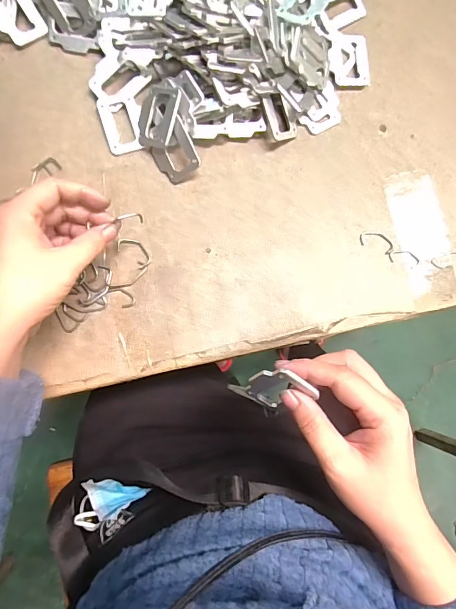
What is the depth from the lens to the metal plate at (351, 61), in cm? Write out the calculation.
Edges: (349, 34), (349, 88)
Physical span across the line of sight ≈ 5.2 cm
Span in pixels = 88 - 34 = 54 px
Focal length ≈ 400 px
Depth = focal length × physical span / span in pixels = 400 × 5.2 / 54 = 38.5 cm
